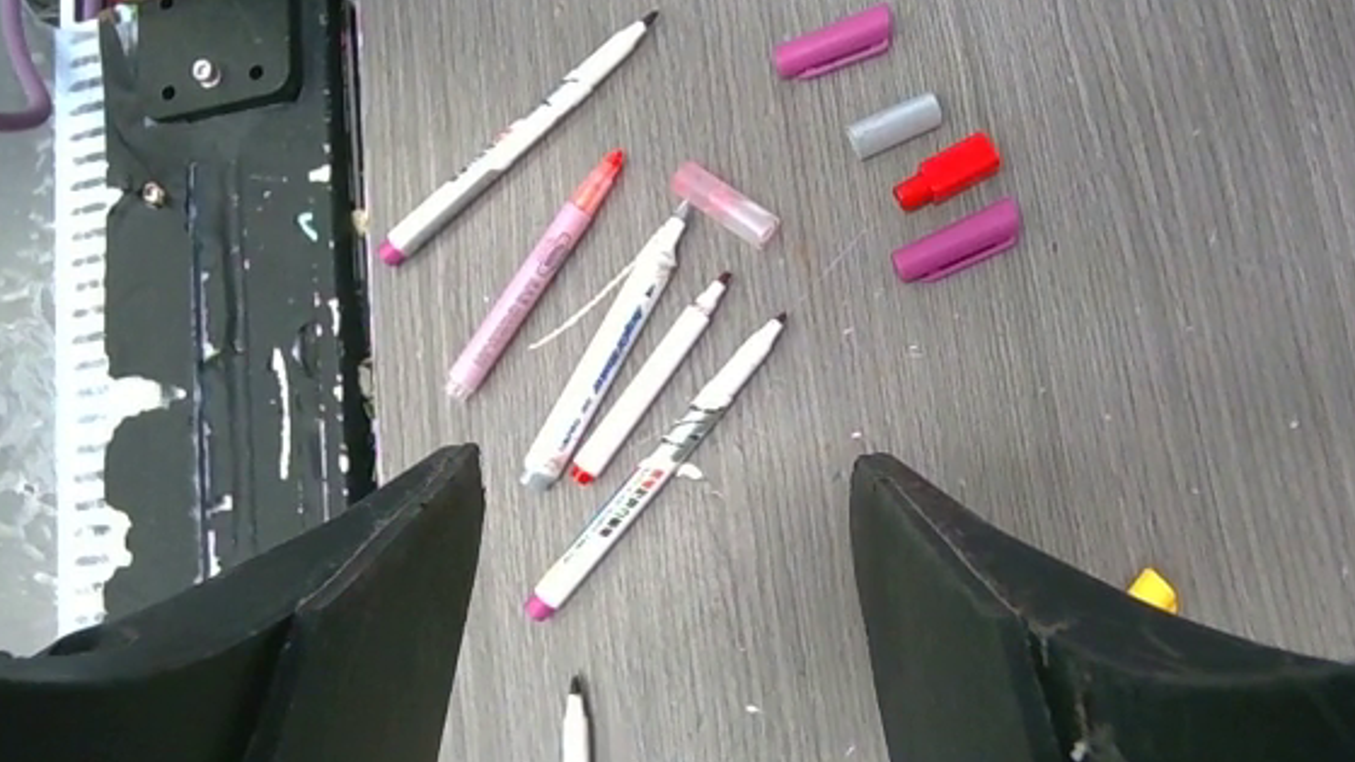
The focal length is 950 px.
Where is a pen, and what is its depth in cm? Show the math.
Location: (434, 214)
Opposite edges: (382, 259), (654, 19)
Size in pixels = √((654 - 382)² + (259 - 19)²) = 363 px
Physical size ≈ 13.4 cm
Distance from the camera = focal length × physical size / size in pixels = 950 × 13.4 / 363 = 35.1 cm
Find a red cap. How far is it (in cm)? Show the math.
Location: (966, 163)
Opposite edges: (895, 198), (995, 148)
Size in pixels = √((995 - 895)² + (198 - 148)²) = 112 px
Physical size ≈ 3.5 cm
Distance from the camera = focal length × physical size / size in pixels = 950 × 3.5 / 112 = 29.7 cm
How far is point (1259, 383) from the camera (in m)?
0.289
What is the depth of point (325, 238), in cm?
36.5
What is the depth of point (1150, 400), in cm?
29.5
